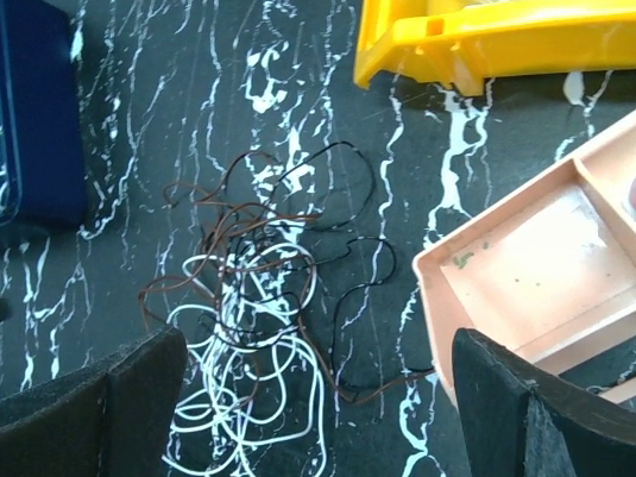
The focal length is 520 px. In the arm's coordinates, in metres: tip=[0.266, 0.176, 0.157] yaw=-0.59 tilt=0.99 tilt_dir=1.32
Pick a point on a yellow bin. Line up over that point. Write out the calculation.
Yellow bin: pixel (451, 41)
Spot straight below the gripper: (447, 317)
Error right in the image ≈ 0.024 m
Error up in the image ≈ 0.111 m
Image right, in the arm's axes = (cos(yaw), sin(yaw)) = (cos(-0.59), sin(-0.59)) = (0.831, -0.556)
Image up, in the arm's axes = (-sin(yaw), cos(yaw)) = (0.556, 0.831)
Move = error right × image right + error up × image up = 0.024 × (0.831, -0.556) + 0.111 × (0.556, 0.831) = (0.082, 0.079) m
Target = tip + move = (0.266, 0.176) + (0.082, 0.079) = (0.348, 0.255) m
Distance to move = √(0.082² + 0.079²) = 0.114 m
Lined up to begin with (within 0.02 m)? 0.114 ≥ 0.02, so no
